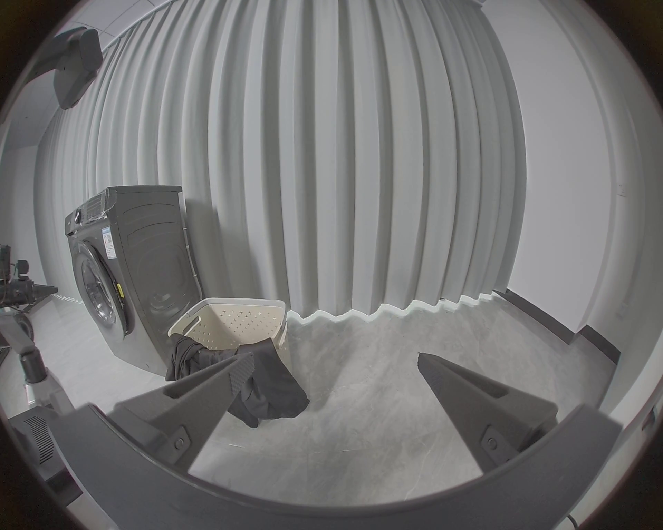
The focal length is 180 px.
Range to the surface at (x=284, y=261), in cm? 101.1 cm
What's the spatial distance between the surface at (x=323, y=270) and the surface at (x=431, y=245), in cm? 68.3 cm
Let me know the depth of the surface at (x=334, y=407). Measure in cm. 55.8 cm
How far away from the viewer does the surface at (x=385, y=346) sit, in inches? 33.5 in
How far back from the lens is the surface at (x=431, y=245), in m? 1.022 m
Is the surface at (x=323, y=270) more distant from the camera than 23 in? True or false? True
